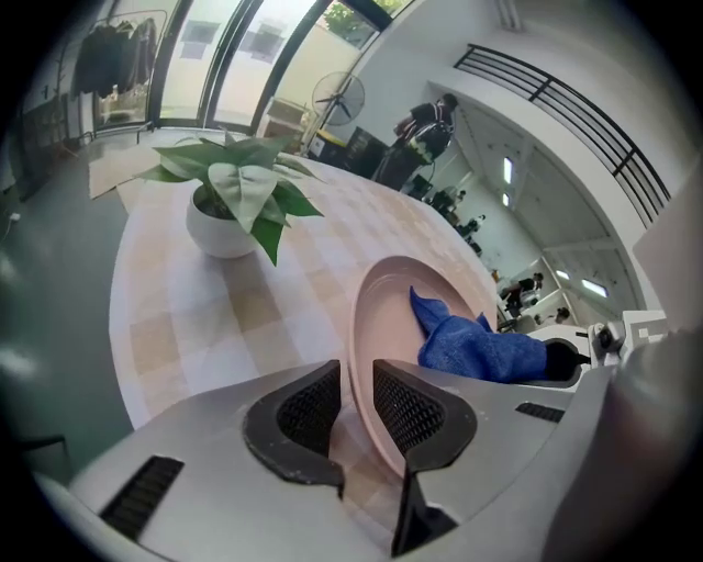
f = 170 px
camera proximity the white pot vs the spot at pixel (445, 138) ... The white pot.
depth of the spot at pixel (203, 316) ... 3.3 in.
